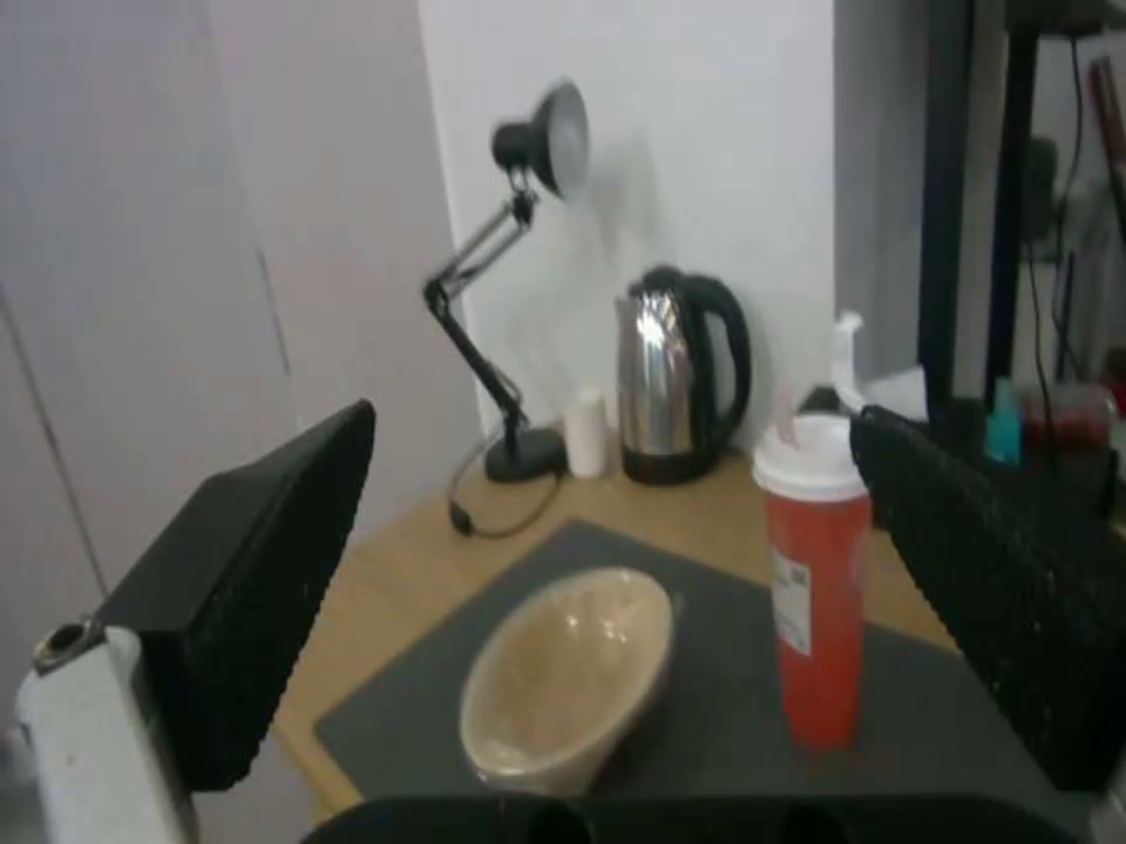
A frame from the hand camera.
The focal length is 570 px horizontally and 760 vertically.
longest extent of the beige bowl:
21.6 cm
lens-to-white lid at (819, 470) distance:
39.0 cm
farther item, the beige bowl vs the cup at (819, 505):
The beige bowl
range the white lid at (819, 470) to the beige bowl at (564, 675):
26.3 cm
